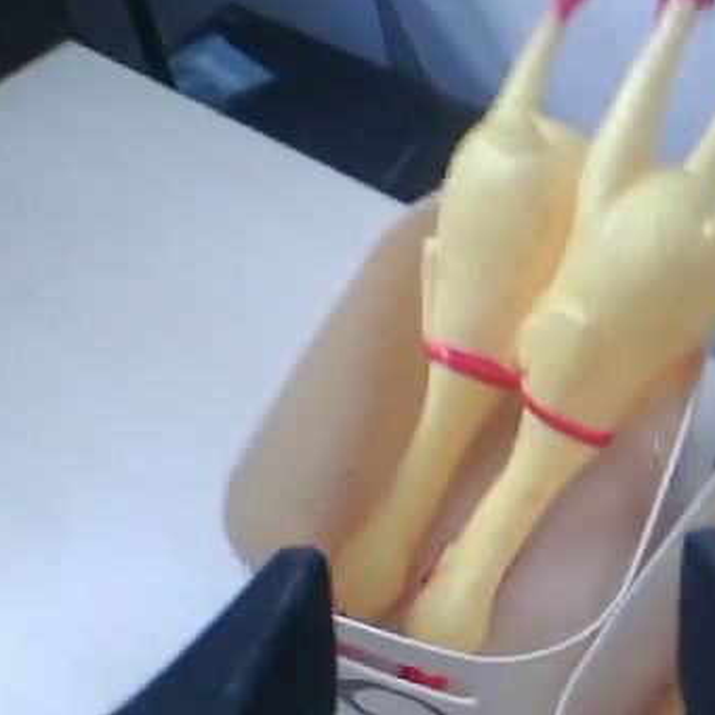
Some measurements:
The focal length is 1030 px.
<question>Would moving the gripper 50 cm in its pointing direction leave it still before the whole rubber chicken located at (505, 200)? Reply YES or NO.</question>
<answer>NO</answer>
